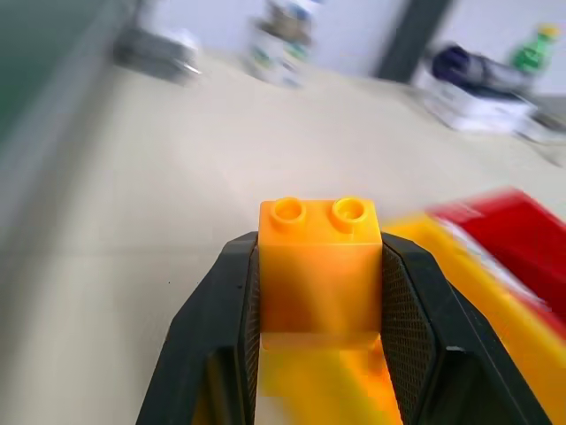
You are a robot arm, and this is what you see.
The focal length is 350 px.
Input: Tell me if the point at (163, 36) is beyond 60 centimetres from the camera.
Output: No
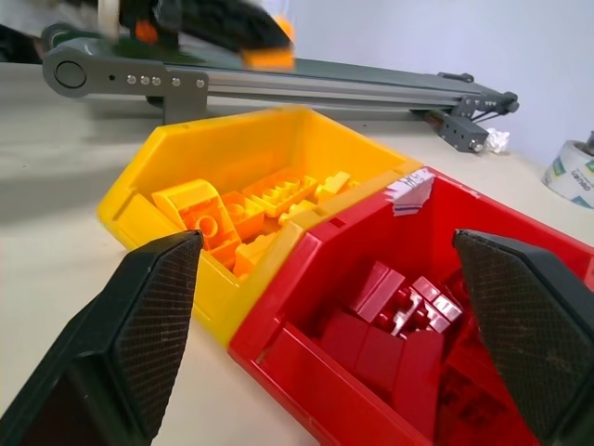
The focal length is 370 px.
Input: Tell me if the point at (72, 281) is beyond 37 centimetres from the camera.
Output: No
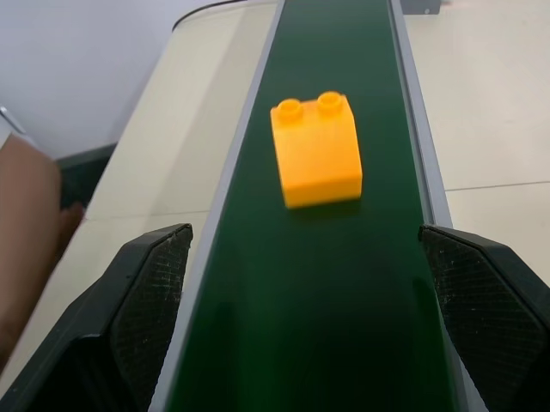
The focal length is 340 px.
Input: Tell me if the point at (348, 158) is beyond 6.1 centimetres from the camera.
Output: Yes
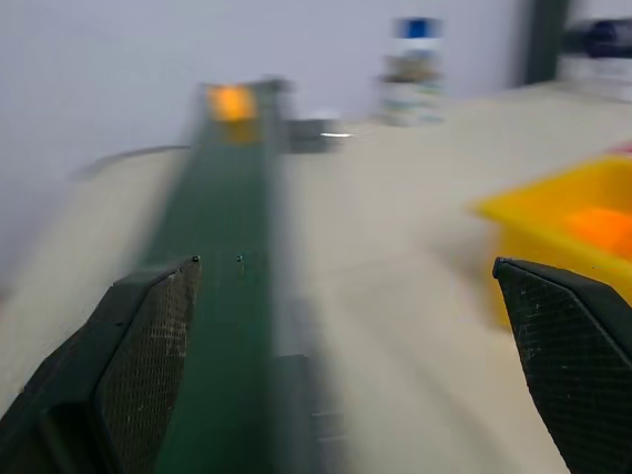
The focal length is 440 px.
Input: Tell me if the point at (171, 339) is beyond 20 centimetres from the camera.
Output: No
